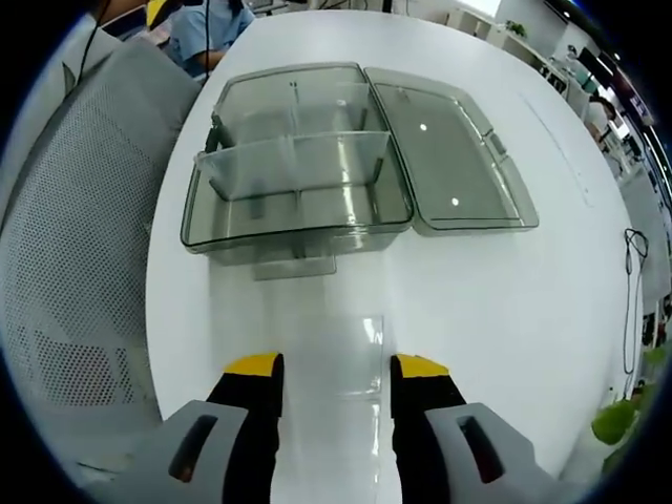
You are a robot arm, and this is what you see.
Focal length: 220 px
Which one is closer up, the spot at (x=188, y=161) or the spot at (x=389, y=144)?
the spot at (x=389, y=144)

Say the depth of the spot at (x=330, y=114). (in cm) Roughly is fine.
17 cm

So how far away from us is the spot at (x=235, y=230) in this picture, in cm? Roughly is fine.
14 cm

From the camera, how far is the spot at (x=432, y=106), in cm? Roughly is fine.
15 cm

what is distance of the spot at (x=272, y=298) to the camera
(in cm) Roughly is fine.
13 cm

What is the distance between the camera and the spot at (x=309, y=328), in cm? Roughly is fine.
13 cm

